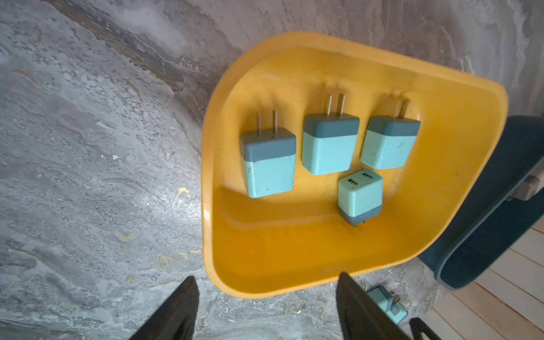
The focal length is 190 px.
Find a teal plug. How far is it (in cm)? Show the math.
Location: (267, 146)
Endpoints: (241, 157), (295, 151)
Size in pixels = sqrt((295 - 241)**2 + (157 - 151)**2) = 54 px
Real size ~ 4.2 cm
Depth = focal length * real size / size in pixels = 190 * 4.2 / 54 = 14.8 cm
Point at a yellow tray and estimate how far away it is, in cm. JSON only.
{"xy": [280, 242], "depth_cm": 19.0}
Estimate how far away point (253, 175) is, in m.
0.145
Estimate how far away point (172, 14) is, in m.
0.115
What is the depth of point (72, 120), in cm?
12.1
